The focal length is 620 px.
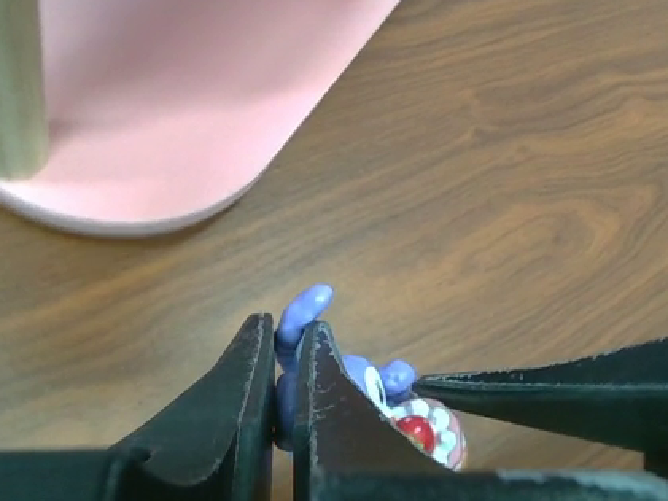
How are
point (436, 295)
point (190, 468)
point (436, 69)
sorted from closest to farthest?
1. point (190, 468)
2. point (436, 295)
3. point (436, 69)

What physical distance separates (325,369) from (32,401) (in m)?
0.199

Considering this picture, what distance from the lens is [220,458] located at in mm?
71

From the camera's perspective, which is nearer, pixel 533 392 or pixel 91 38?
pixel 533 392

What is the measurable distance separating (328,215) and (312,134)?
0.050 m

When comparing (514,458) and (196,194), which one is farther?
(514,458)

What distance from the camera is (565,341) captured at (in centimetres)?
36.7

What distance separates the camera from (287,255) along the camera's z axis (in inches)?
12.66

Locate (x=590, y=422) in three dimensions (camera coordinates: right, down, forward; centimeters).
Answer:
(7.3, 4.9, 17.7)

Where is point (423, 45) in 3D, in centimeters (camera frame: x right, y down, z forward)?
(6.0, -13.6, 40.9)

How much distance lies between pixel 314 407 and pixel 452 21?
0.390m

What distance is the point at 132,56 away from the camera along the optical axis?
29.6 centimetres

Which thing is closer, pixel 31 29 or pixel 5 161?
pixel 31 29

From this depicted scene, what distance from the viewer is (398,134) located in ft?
1.230

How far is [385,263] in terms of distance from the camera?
341 mm

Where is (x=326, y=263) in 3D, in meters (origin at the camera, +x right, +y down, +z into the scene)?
(-0.004, 0.007, 0.328)

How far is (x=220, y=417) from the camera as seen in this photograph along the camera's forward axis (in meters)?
0.088

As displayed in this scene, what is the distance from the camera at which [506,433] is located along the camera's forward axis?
1.092 feet

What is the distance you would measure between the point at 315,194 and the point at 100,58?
12.8 centimetres

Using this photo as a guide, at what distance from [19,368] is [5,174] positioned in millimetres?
82

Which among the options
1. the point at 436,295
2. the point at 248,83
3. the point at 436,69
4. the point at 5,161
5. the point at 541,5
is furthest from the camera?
the point at 541,5

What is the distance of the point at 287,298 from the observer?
0.314 meters

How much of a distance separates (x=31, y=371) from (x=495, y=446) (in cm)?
22.9
